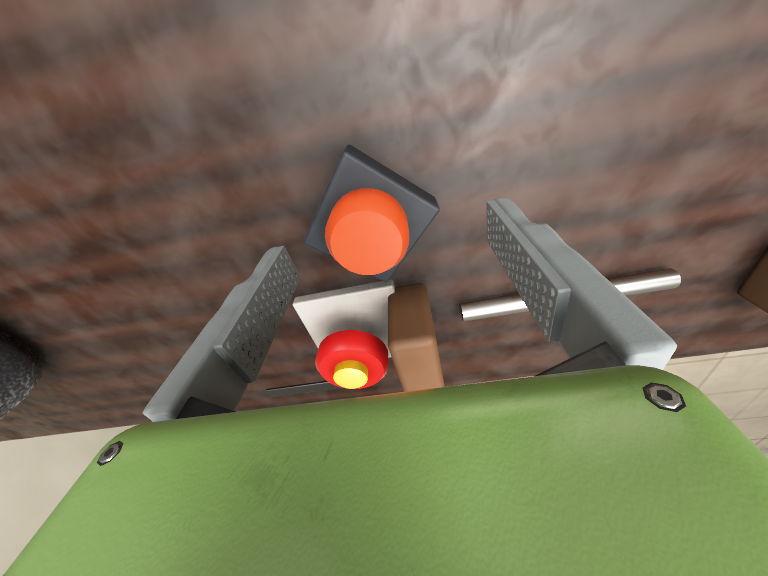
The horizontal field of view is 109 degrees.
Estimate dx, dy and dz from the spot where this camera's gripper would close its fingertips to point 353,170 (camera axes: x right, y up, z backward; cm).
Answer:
(-2.4, 6.6, -6.4)

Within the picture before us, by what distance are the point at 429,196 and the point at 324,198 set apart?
0.090m

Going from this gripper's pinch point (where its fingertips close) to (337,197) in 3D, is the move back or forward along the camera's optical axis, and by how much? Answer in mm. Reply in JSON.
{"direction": "forward", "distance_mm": 76}

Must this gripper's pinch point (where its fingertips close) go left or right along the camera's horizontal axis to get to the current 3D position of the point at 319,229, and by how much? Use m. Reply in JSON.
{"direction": "left", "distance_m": 0.057}

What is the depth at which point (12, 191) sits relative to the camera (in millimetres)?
251

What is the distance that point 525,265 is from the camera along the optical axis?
95 millimetres

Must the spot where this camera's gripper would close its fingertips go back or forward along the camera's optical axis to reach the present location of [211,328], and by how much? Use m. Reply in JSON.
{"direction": "back", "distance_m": 0.045}

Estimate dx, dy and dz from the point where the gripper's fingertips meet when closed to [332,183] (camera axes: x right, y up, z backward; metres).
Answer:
(-0.041, 0.059, -0.070)

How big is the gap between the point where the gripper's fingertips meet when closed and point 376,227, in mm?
62

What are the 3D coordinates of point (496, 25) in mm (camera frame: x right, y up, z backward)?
(74, 174, -180)

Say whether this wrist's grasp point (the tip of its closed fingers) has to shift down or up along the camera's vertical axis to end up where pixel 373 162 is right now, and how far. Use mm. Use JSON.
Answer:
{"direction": "up", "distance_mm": 78}

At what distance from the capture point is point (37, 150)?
0.229 m

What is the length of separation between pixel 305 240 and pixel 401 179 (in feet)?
0.327

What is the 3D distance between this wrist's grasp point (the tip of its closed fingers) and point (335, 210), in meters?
0.078

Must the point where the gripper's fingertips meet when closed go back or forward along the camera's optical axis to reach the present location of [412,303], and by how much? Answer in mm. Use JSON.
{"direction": "forward", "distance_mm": 135}

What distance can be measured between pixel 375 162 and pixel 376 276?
0.102 m

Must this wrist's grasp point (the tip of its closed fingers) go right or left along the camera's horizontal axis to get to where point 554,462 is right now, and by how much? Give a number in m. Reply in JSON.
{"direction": "right", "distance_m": 0.022}

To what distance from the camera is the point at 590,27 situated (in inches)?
7.09

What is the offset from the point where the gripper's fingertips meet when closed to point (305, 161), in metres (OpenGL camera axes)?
(-0.067, 0.084, -0.088)

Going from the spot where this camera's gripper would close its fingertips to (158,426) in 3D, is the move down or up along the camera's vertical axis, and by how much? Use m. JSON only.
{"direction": "down", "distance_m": 0.052}
